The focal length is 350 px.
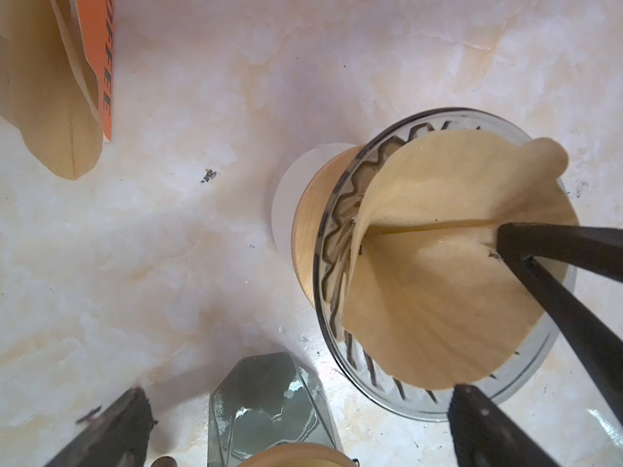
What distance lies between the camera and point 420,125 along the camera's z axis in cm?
12.7

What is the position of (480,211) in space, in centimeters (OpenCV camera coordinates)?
(7.6, -1.0, 16.1)

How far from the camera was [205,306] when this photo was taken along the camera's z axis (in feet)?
0.879

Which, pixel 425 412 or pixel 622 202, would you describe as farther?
pixel 622 202

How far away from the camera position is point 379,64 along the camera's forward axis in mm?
275

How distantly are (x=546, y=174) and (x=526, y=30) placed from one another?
23.2 cm

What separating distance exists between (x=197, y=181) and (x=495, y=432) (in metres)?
0.227

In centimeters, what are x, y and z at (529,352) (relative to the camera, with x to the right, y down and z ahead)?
(9.0, 4.5, 15.2)

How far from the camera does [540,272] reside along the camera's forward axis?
5.67 inches

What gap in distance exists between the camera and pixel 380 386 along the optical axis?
136 mm

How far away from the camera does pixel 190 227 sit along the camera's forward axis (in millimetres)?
258

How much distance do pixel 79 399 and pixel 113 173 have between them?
0.155 m

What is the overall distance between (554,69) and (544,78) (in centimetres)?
1.2

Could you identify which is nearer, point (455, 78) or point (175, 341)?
point (175, 341)

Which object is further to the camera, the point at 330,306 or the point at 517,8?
the point at 517,8

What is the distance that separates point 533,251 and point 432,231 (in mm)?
45

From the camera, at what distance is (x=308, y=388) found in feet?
0.960

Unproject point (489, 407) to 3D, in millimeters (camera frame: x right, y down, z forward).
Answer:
(42, 38, 87)

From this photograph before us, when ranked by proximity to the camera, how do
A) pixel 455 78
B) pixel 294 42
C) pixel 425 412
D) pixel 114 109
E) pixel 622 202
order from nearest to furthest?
pixel 425 412
pixel 114 109
pixel 294 42
pixel 455 78
pixel 622 202

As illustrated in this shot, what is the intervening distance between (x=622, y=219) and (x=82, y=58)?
0.456 meters

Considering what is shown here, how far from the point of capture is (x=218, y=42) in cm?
24.5

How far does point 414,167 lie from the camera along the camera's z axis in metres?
0.145

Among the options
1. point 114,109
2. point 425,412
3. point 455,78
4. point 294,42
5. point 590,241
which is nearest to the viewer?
point 590,241
